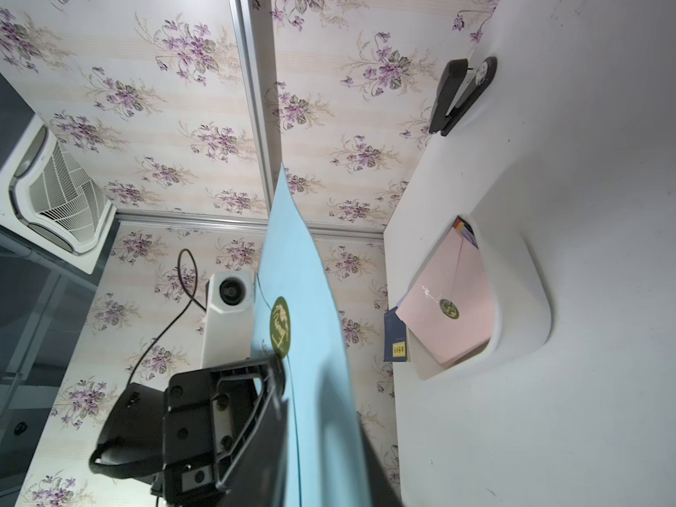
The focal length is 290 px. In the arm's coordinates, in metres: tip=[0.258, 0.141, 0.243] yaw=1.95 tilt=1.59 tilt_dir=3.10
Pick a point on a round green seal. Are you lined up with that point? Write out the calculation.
Round green seal: pixel (281, 327)
Going straight down, the gripper lands: right of the image
Gap right in the image: about 0.008 m (as if seen from straight overhead; perspective puts the point's pixel left of the landing spot)
Gap up in the image: about 0.059 m
Image right, in the arm's axes = (cos(yaw), sin(yaw)) = (cos(1.95), sin(1.95)) = (-0.370, 0.929)
Image up, in the arm's axes = (-sin(yaw), cos(yaw)) = (-0.929, -0.370)
Move = gap right * image right + gap up * image up = 0.008 * (-0.370, 0.929) + 0.059 * (-0.929, -0.370) = (-0.058, -0.014) m
New position = tip + move = (0.258, 0.141) + (-0.058, -0.014) = (0.200, 0.127) m
Length of the move = sqrt((-0.058)^2 + (-0.014)^2) = 0.060 m
Lined up (within 0.02 m)? 0.060 >= 0.02, so no
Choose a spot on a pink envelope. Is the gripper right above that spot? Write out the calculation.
Pink envelope: pixel (453, 307)
Going straight down, the gripper lands: right of the image
Gap right in the image: about -0.018 m
Gap up in the image: about 0.273 m
Image right, in the arm's axes = (cos(yaw), sin(yaw)) = (cos(1.95), sin(1.95)) = (-0.370, 0.929)
Image up, in the arm's axes = (-sin(yaw), cos(yaw)) = (-0.929, -0.370)
Move = gap right * image right + gap up * image up = -0.018 * (-0.370, 0.929) + 0.273 * (-0.929, -0.370) = (-0.247, -0.118) m
New position = tip + move = (0.258, 0.141) + (-0.247, -0.118) = (0.011, 0.023) m
Length of the move = sqrt((-0.247)^2 + (-0.118)^2) = 0.274 m
Lined up (within 0.02 m)? 0.274 >= 0.02, so no
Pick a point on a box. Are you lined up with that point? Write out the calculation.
Box: pixel (528, 307)
Going straight down, the gripper lands: right of the image
Gap right in the image: about 0.005 m (as if seen from straight overhead; perspective puts the point's pixel left of the landing spot)
Gap up in the image: about 0.181 m
Image right, in the arm's axes = (cos(yaw), sin(yaw)) = (cos(1.95), sin(1.95)) = (-0.370, 0.929)
Image up, in the arm's axes = (-sin(yaw), cos(yaw)) = (-0.929, -0.370)
Move = gap right * image right + gap up * image up = 0.005 * (-0.370, 0.929) + 0.181 * (-0.929, -0.370) = (-0.170, -0.062) m
New position = tip + move = (0.258, 0.141) + (-0.170, -0.062) = (0.088, 0.079) m
Length of the move = sqrt((-0.170)^2 + (-0.062)^2) = 0.181 m
Lined up (within 0.02 m)? 0.181 >= 0.02, so no
